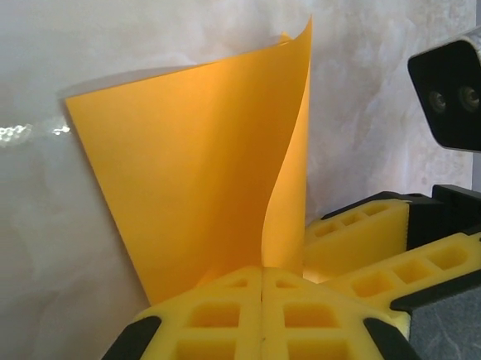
Side offset from my fingertips to the orange-yellow paper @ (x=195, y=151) in metres? Round it.
left: 0.02
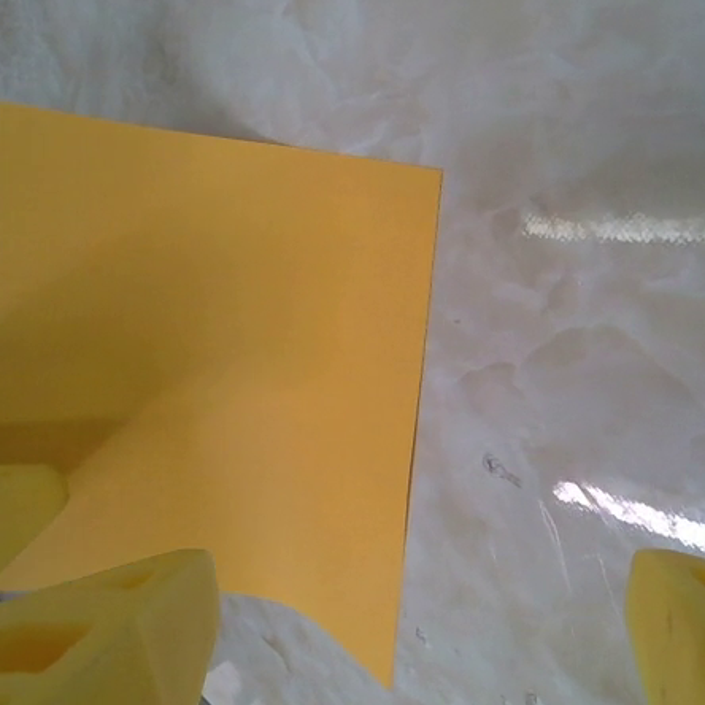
Side offset from my fingertips to the paper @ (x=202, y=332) in metres? Round it.
left: 0.08
